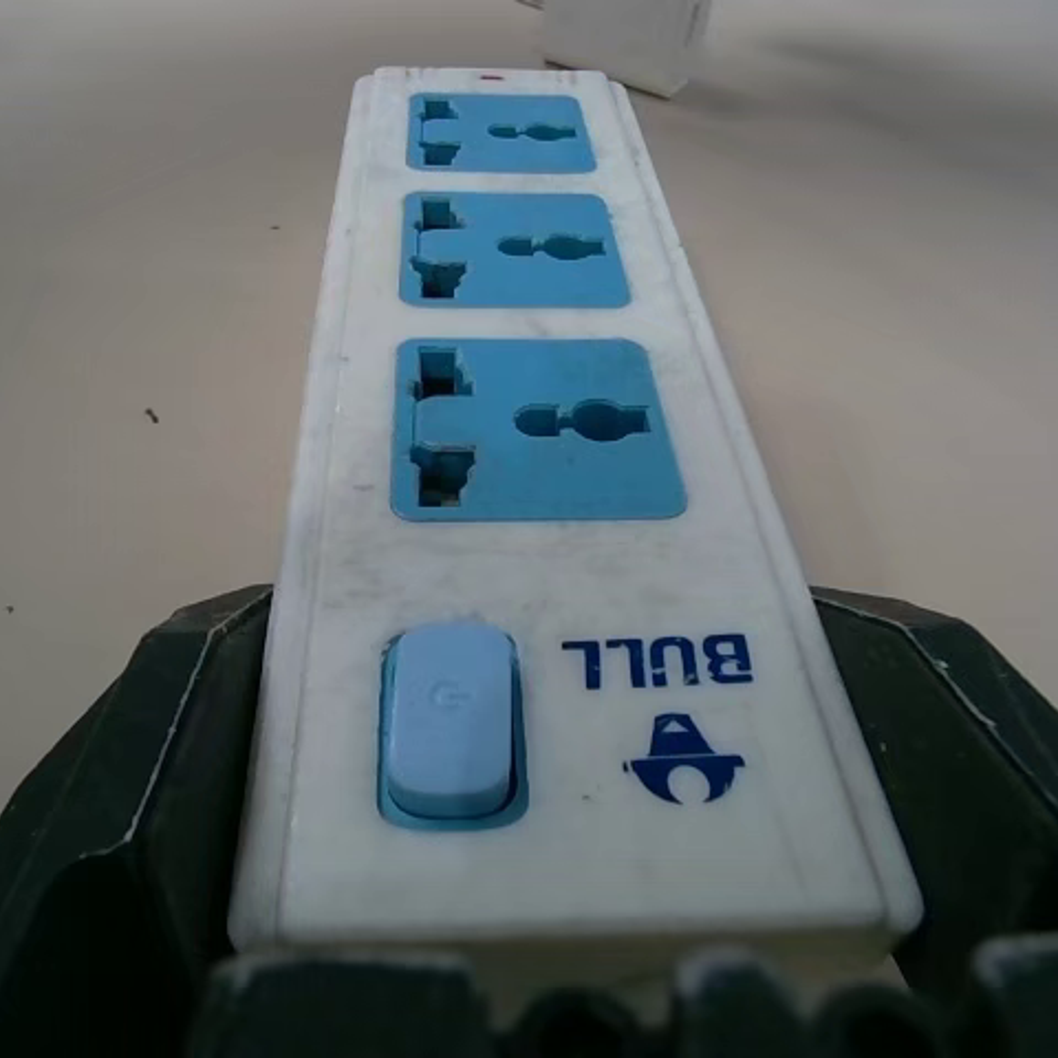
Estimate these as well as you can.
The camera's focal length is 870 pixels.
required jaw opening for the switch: 1 cm
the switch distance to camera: 7 cm
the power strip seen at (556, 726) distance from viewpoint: 7 cm
